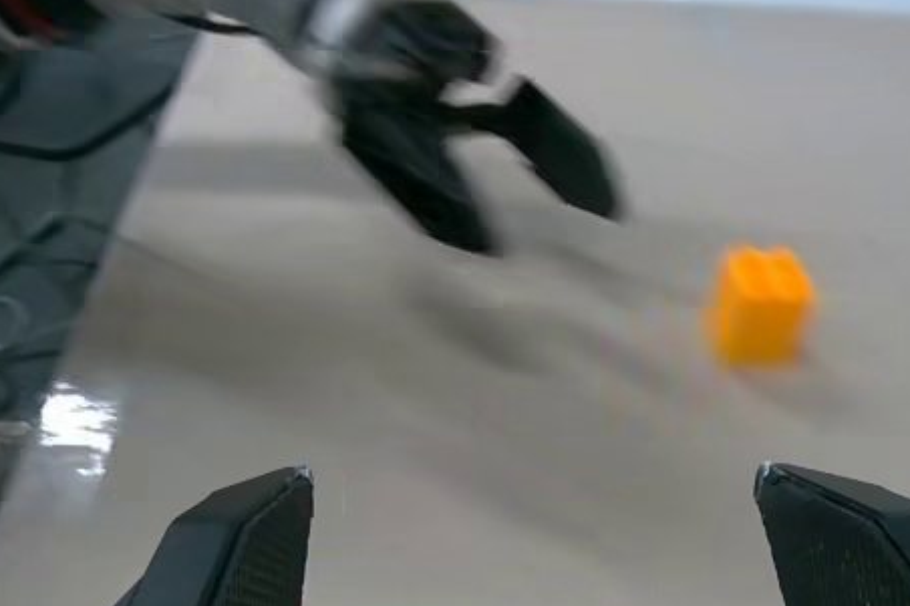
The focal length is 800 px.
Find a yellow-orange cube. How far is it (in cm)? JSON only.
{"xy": [760, 313], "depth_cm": 32.0}
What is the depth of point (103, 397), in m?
0.296
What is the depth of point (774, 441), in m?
0.301
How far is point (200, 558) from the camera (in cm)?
7.2
